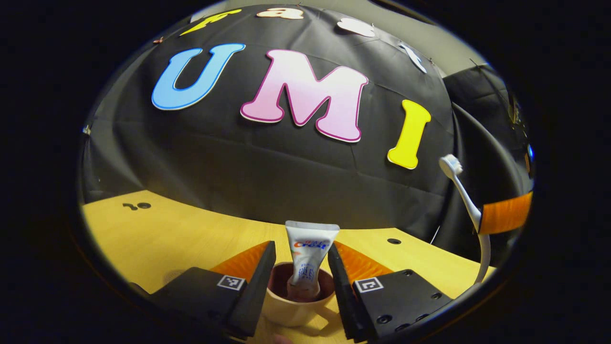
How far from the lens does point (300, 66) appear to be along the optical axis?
354mm

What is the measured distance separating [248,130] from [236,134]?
0.037 m

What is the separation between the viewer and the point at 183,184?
1.276 feet

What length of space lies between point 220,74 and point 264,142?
291 millimetres

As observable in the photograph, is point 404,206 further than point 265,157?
Yes

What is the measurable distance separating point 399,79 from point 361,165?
1.558ft

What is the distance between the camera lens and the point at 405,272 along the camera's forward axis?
61 mm

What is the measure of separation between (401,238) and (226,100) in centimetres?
80.0

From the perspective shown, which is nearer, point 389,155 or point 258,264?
point 258,264

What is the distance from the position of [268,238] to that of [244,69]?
1.824 feet

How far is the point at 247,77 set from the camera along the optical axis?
331mm

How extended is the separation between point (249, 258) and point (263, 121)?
0.377m

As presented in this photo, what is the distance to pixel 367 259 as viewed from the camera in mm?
95

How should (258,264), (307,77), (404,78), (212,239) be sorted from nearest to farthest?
(258,264) → (212,239) → (307,77) → (404,78)

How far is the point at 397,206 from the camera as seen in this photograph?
55.0 cm

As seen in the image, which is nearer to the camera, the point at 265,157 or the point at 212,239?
the point at 212,239

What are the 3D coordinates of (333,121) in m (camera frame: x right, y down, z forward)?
(0.082, -0.180, 0.416)

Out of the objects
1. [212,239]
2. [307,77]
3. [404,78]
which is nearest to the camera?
[212,239]

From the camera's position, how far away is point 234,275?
0.227ft

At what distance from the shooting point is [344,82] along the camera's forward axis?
39.7 centimetres

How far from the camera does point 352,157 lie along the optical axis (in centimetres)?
45.8

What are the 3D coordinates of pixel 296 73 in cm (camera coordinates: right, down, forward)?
(-2.8, -34.6, 35.8)

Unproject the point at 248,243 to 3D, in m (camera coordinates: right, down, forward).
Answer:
(-0.140, 0.188, 0.323)
